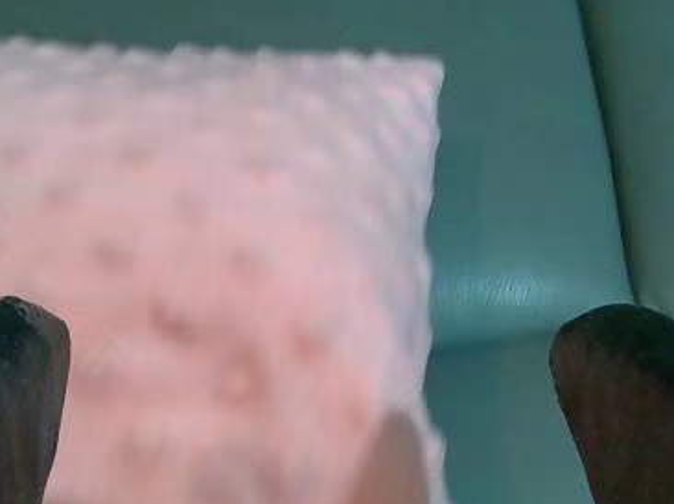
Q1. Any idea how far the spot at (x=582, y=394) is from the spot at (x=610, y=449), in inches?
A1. 0.4 inches.

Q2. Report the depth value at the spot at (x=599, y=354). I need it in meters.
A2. 0.097 meters.

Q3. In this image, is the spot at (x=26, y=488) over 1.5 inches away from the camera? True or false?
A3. True.

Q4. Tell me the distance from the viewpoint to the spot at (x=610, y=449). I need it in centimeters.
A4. 9.2 centimeters.

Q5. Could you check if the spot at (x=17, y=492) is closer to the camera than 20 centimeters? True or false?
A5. True.

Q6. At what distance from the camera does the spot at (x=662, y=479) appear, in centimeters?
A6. 8.1 centimeters.

